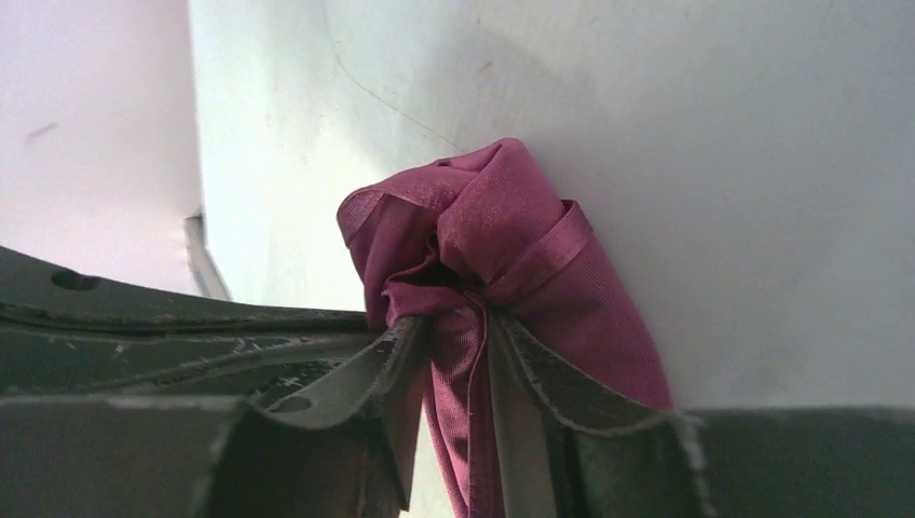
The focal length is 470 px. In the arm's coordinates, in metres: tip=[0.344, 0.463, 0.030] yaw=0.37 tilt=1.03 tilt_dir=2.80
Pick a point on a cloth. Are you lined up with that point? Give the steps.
Cloth: pixel (465, 236)
Going straight down, the gripper lands at: (456, 311)
Gap right in the picture ≈ 0.018 m
Gap up in the picture ≈ 0.030 m
Picture right, in the arm's axes = (cos(yaw), sin(yaw)) = (cos(0.37), sin(0.37)) = (0.932, 0.362)
Picture up, in the arm's axes = (-sin(yaw), cos(yaw)) = (-0.362, 0.932)
Move = gap right × picture right + gap up × picture up = 0.018 × (0.932, 0.362) + 0.030 × (-0.362, 0.932) = (0.006, 0.034) m
Goal = tip + move = (0.344, 0.463) + (0.006, 0.034) = (0.350, 0.497) m
Length of the move = √(0.006² + 0.034²) = 0.035 m
Lined up (within 0.02 m)? 0.035 ≥ 0.02, so no
